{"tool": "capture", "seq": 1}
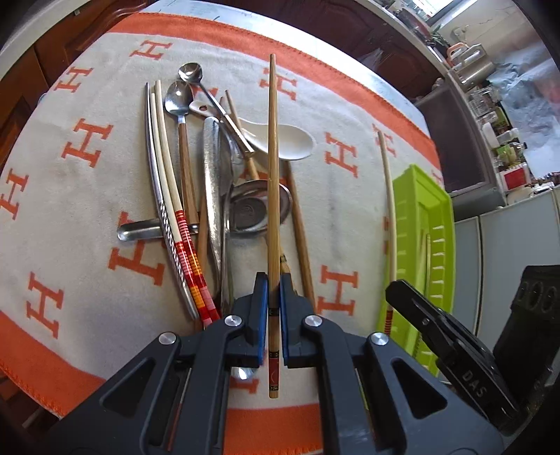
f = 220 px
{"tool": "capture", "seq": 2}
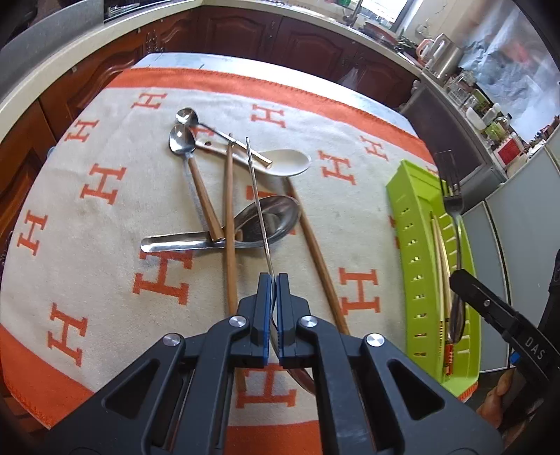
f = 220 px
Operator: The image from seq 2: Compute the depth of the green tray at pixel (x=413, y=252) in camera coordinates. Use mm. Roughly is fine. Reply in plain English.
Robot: Seen from the camera, the green tray at pixel (x=413, y=252) lies at a depth of 196 mm.
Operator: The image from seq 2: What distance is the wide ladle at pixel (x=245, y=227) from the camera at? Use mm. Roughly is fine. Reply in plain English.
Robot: The camera sees the wide ladle at pixel (x=245, y=227) at a depth of 171 mm.
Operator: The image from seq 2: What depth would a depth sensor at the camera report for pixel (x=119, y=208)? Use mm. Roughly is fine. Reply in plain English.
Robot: Looking through the camera, pixel (x=119, y=208) is about 157 mm away.
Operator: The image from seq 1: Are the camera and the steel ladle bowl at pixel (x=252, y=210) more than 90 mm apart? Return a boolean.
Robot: true
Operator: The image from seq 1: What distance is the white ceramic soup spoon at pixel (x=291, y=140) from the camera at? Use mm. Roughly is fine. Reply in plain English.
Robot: The estimated depth of the white ceramic soup spoon at pixel (x=291, y=140) from the camera is 180 mm.
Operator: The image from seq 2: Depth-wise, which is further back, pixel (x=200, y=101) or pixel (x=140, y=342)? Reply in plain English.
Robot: Seen from the camera, of pixel (x=200, y=101) and pixel (x=140, y=342) the further one is pixel (x=200, y=101).
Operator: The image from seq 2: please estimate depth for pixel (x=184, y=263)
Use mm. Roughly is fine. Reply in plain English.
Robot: The distance between the lens and pixel (x=184, y=263) is 155 mm.
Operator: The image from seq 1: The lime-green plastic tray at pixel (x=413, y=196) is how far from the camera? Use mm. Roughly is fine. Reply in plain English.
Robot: The lime-green plastic tray at pixel (x=413, y=196) is at a depth of 202 mm.
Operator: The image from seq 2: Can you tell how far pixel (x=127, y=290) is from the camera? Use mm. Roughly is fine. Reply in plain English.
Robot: Pixel (x=127, y=290) lies at roughly 131 mm from the camera.
